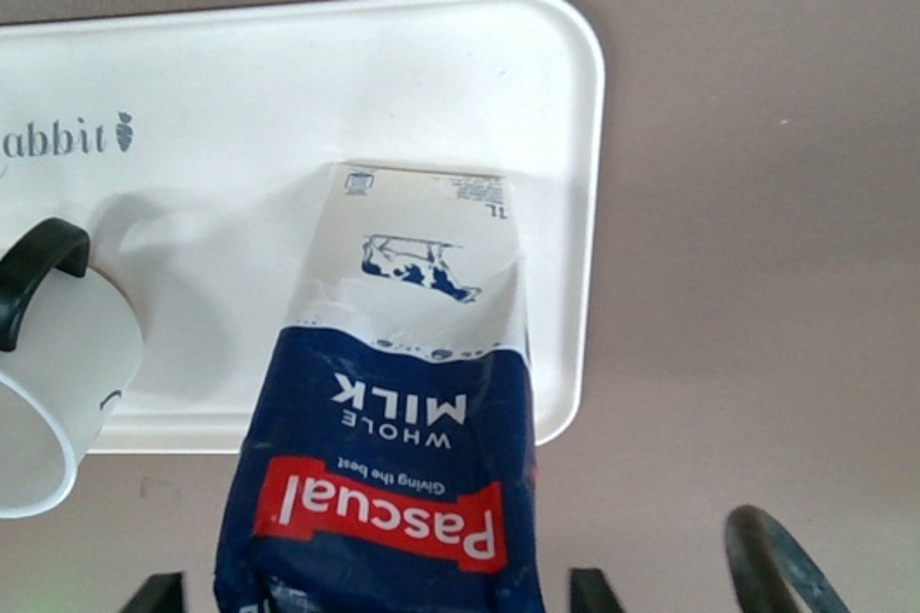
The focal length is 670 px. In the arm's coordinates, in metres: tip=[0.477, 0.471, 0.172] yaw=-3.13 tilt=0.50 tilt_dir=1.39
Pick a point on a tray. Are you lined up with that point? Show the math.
Tray: at (210, 111)
Where the gripper would land: (431, 259)
Gap right in the picture ≈ -0.087 m
Gap up in the picture ≈ 0.065 m
Picture right, in the arm's axes = (cos(yaw), sin(yaw)) = (cos(-3.13), sin(-3.13)) = (-1.000, -0.012)
Picture up, in the arm's axes = (-sin(yaw), cos(yaw)) = (0.012, -1.000)
Move = gap right · picture right + gap up · picture up = -0.087 · (-1.000, -0.012) + 0.065 · (0.012, -1.000) = (0.088, -0.064) m
New position = tip + move = (0.477, 0.471) + (0.088, -0.064) = (0.565, 0.407) m
Distance to move = √(0.088² + (-0.064)²) = 0.109 m
Lined up (within 0.02 m)? 0.109 ≥ 0.02, so no
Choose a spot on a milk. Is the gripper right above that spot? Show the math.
Milk: at (399, 438)
Where the gripper would land: (431, 259)
Gap right in the picture ≈ 0.004 m
Gap up in the picture ≈ 0.029 m, after correcting for the viewing angle (in raw pixels, the point is below the landing spot)
Picture right, in the arm's axes = (cos(yaw), sin(yaw)) = (cos(-3.13), sin(-3.13)) = (-1.000, -0.012)
Picture up, in the arm's axes = (-sin(yaw), cos(yaw)) = (0.012, -1.000)
Move = gap right · picture right + gap up · picture up = 0.004 · (-1.000, -0.012) + 0.029 · (0.012, -1.000) = (-0.004, -0.029) m
New position = tip + move = (0.477, 0.471) + (-0.004, -0.029) = (0.473, 0.442) m
Distance to move = √((-0.004)² + (-0.029)²) = 0.029 m
Lined up (within 0.02 m)? 0.029 ≥ 0.02, so no
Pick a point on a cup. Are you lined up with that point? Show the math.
Cup: at (4, 407)
Where the gripper would land: (431, 259)
Gap right in the picture ≈ -0.177 m
Gap up in the picture ≈ -0.043 m
Picture right, in the arm's axes = (cos(yaw), sin(yaw)) = (cos(-3.13), sin(-3.13)) = (-1.000, -0.012)
Picture up, in the arm's axes = (-sin(yaw), cos(yaw)) = (0.012, -1.000)
Move = gap right · picture right + gap up · picture up = -0.177 · (-1.000, -0.012) + (-0.043) · (0.012, -1.000) = (0.176, 0.045) m
New position = tip + move = (0.477, 0.471) + (0.176, 0.045) = (0.653, 0.516) m
Distance to move = √(0.176² + 0.045²) = 0.182 m
Lined up (within 0.02 m)? 0.182 ≥ 0.02, so no
